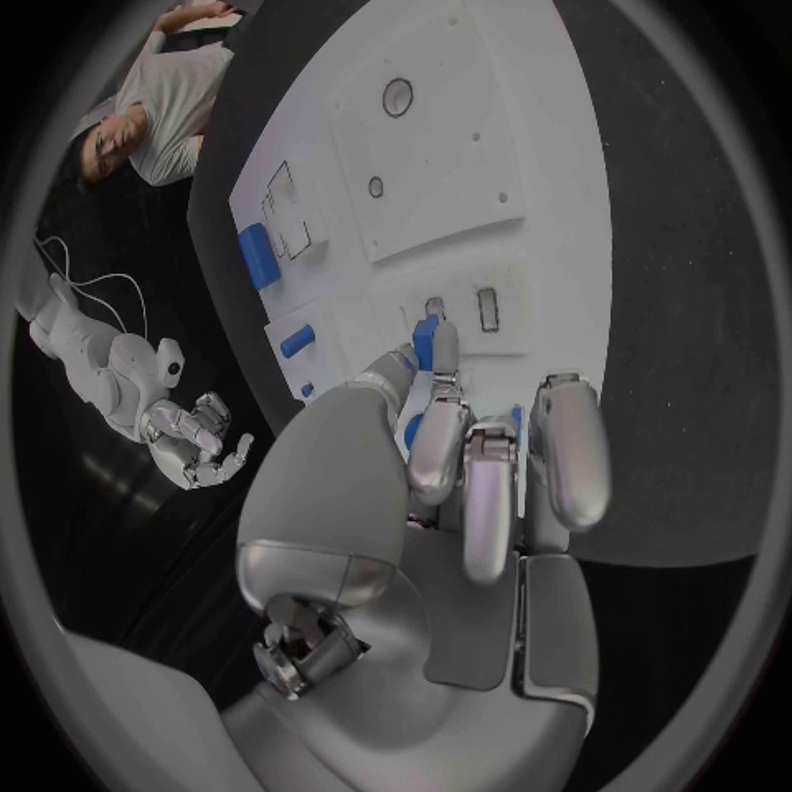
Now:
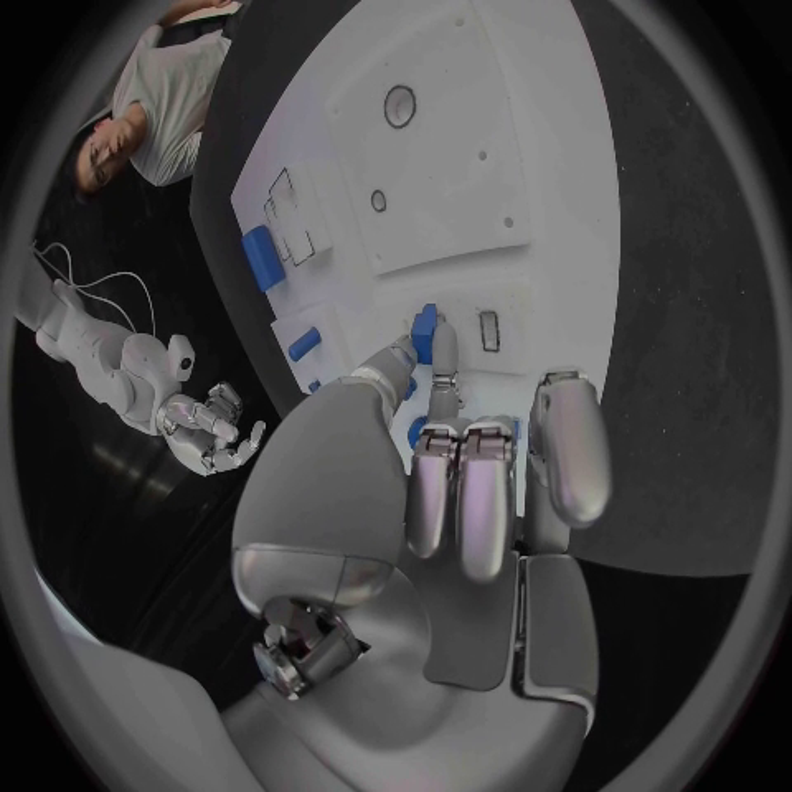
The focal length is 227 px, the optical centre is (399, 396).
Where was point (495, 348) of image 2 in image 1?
[494, 328]
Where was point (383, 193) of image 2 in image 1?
[381, 179]
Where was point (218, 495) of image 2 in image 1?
[208, 511]
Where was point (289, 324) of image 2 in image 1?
[282, 324]
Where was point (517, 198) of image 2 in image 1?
[510, 175]
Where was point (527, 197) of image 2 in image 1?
[519, 175]
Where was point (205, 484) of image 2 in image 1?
[190, 498]
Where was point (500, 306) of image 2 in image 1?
[498, 282]
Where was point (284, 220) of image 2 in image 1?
[282, 215]
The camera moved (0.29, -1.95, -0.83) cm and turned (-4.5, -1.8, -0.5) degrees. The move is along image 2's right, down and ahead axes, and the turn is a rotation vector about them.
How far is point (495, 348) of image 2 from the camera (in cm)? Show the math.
In image 1: (494, 328)
Lens distortion: too large to triangulate
Depth ≈ 13.5 cm
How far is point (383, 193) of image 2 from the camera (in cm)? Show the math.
In image 1: (381, 179)
Lens distortion: too large to triangulate
Depth ≈ 12.1 cm
